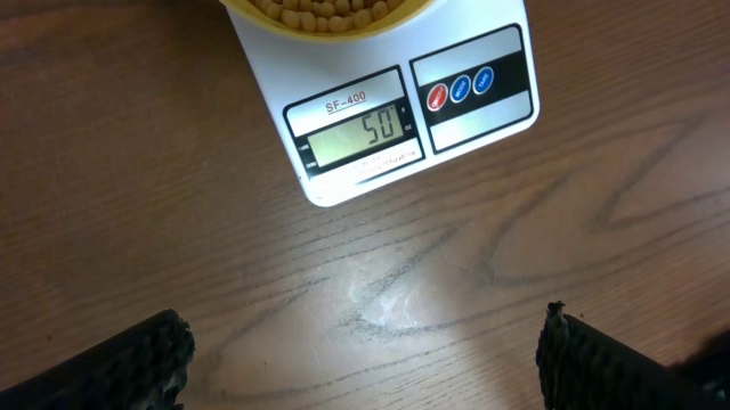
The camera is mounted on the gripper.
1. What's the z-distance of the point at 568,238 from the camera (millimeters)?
266
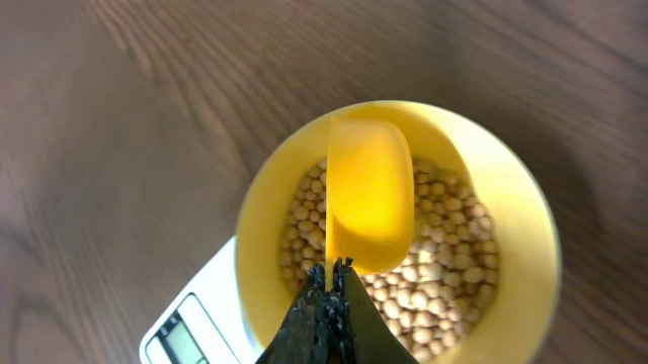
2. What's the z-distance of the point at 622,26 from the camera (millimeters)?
201
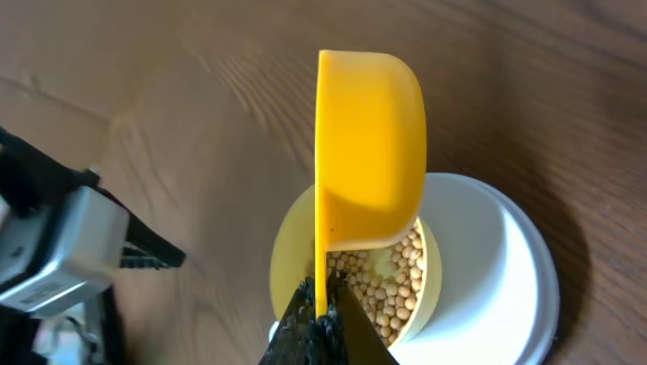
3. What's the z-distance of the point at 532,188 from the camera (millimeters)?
244
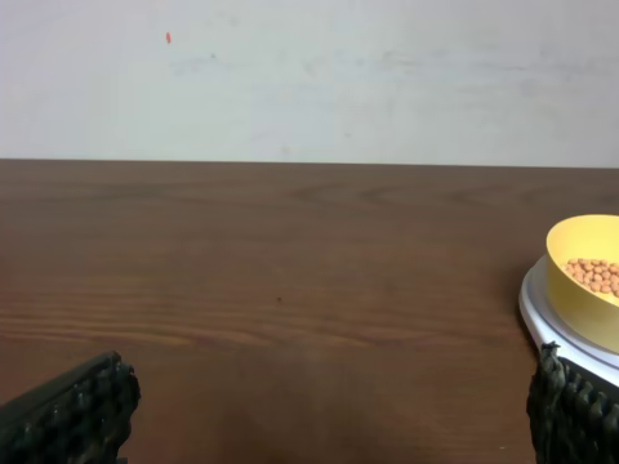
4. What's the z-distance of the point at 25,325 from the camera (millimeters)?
339
